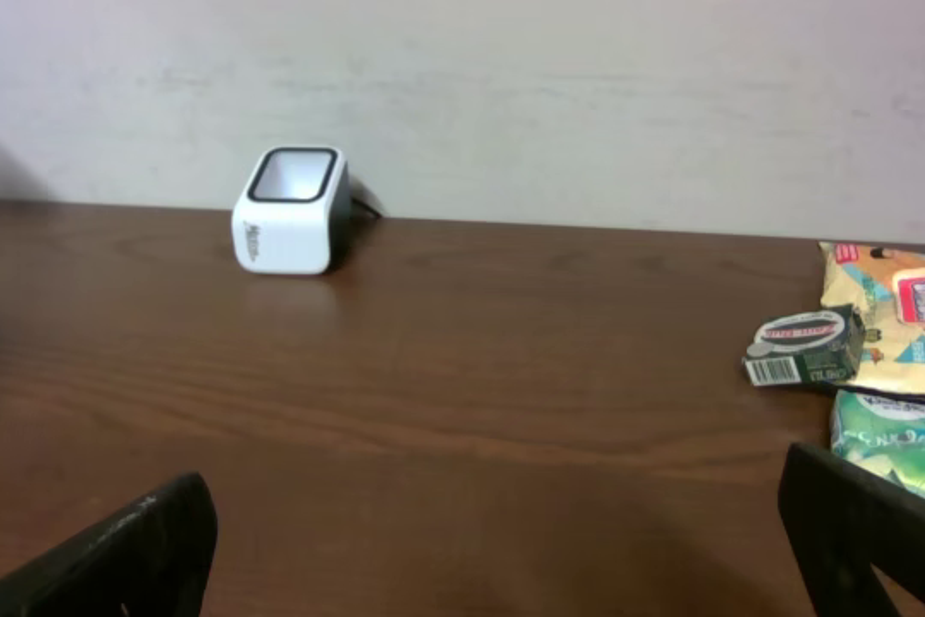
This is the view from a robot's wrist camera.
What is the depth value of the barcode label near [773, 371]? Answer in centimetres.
Around 36.1 cm

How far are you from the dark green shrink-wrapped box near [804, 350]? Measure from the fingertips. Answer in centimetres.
Around 32.2 cm

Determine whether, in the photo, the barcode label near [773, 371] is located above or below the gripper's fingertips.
Above

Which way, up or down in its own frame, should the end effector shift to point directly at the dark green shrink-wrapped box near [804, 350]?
Down

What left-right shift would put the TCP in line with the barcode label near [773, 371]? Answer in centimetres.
Right 18.9 cm

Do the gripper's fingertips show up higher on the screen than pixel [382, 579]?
Yes

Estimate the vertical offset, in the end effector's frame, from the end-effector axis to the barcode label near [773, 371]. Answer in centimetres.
Down 11.7 cm

